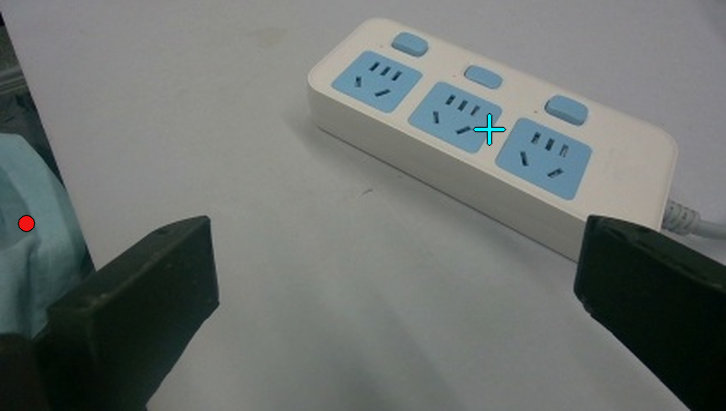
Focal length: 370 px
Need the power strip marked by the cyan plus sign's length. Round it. 16 centimeters
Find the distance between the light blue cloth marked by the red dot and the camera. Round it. 18 centimeters
